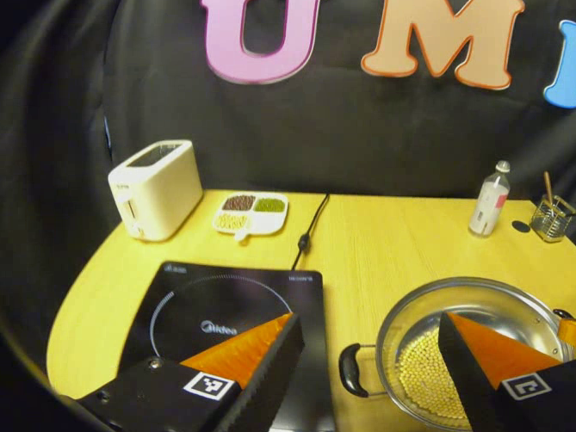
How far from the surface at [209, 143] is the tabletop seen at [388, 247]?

0.487 m.

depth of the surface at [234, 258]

0.500 m.

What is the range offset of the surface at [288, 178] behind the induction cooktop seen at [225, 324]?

0.335 m.

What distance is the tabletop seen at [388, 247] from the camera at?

0.498 m.

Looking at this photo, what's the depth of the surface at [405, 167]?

0.583 m.

